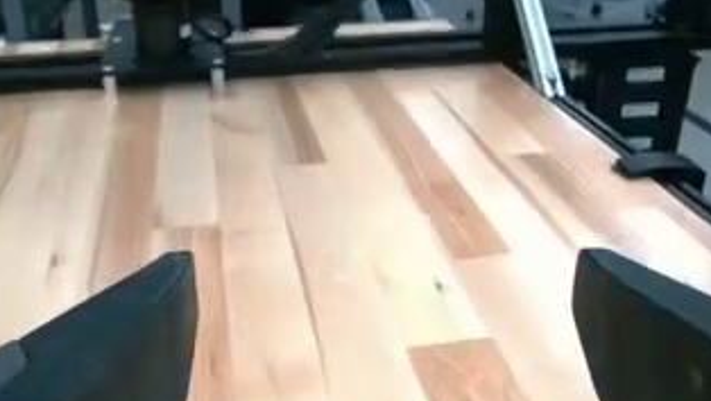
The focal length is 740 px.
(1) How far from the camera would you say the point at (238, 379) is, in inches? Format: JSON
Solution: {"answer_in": 14.3}
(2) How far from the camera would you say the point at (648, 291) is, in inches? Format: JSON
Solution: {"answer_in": 3.5}
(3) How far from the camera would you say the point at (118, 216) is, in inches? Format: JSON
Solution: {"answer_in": 19.8}
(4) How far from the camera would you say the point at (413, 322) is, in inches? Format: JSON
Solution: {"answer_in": 15.9}
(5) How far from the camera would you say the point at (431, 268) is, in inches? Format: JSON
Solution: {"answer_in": 17.8}
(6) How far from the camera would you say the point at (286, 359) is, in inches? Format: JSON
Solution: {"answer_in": 14.9}
